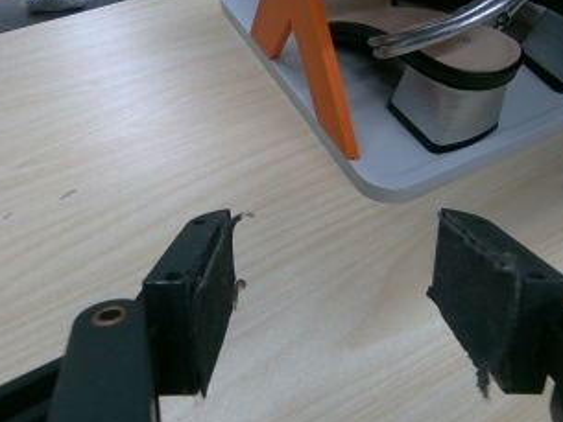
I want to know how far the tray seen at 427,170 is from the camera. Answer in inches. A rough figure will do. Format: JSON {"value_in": 9}
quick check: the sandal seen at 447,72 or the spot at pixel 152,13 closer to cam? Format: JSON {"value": "sandal seen at 447,72"}
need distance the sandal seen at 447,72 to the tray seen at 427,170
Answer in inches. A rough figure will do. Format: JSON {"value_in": 2}
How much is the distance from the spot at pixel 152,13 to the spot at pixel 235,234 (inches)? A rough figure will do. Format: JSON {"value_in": 9}
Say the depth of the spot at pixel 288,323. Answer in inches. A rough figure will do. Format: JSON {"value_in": 7}
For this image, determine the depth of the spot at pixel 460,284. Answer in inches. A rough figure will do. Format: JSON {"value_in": 4}
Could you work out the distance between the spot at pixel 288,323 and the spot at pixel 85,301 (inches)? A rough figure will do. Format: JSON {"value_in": 4}
